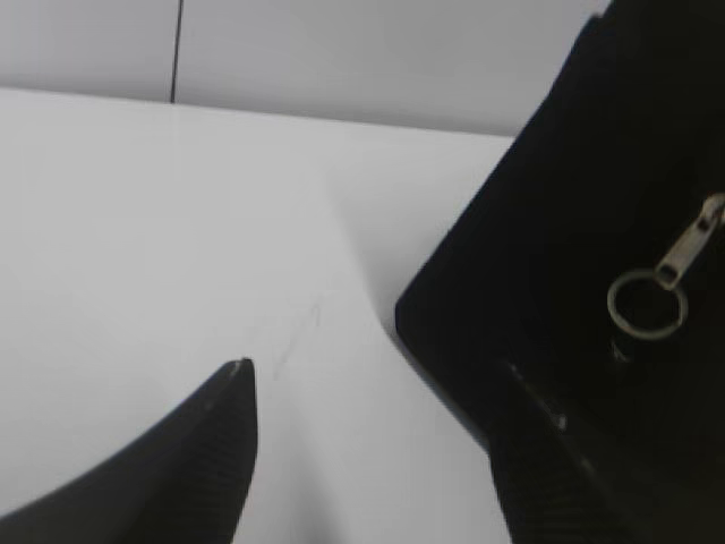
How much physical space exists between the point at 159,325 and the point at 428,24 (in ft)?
0.982

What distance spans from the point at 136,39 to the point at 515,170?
25.9 cm

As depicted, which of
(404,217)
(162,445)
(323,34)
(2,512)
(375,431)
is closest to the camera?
(162,445)

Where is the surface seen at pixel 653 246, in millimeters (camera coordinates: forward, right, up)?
(161, 83, 2)

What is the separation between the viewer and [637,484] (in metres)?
0.075

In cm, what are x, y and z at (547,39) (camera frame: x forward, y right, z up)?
(43.8, 14.4, 16.7)

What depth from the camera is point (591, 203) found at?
6.68 inches

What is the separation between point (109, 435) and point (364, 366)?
0.084 m

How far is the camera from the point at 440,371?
211 mm

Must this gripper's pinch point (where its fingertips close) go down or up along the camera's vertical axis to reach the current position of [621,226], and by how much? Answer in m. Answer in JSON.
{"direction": "up", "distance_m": 0.040}

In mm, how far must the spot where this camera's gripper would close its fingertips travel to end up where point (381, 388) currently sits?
76

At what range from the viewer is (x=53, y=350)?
0.567ft

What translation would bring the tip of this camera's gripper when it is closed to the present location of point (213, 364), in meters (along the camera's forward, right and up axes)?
(0.064, -0.051, -0.005)

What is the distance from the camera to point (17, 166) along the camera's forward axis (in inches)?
9.27

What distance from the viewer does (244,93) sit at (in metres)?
0.374

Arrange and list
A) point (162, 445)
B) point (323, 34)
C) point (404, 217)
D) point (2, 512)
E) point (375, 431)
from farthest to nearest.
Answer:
point (323, 34), point (404, 217), point (375, 431), point (2, 512), point (162, 445)

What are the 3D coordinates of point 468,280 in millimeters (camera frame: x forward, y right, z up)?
(201, 38, -10)

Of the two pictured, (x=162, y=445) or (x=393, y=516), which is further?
(x=393, y=516)

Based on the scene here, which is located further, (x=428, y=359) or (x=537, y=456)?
(x=428, y=359)

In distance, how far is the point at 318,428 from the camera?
0.176m

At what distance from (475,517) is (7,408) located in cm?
13.7

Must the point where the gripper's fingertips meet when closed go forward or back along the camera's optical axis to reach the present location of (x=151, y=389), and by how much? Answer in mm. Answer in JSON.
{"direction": "forward", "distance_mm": 51}

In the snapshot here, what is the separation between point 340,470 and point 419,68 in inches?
12.76

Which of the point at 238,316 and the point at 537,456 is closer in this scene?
the point at 537,456

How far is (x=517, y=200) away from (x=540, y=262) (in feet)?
0.072

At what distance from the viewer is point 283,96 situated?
1.268 feet

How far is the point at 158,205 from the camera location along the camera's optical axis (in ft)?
0.782
